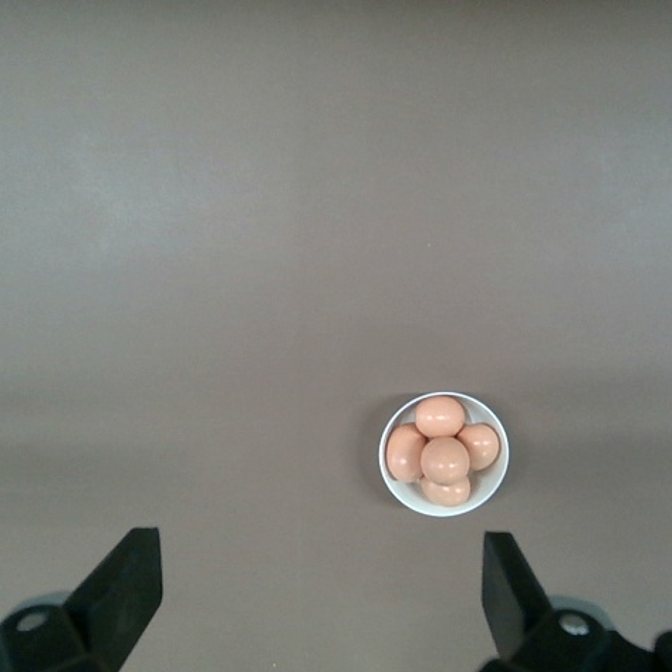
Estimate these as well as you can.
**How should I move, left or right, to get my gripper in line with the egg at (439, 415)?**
Right.

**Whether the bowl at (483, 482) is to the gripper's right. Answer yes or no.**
Yes.

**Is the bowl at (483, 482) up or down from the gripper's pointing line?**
Down.

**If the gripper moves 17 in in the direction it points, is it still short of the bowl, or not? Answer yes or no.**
No.

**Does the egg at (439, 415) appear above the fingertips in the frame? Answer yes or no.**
Yes.

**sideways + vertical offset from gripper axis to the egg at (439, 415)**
Right: 3.3 in; down: 1.7 in.

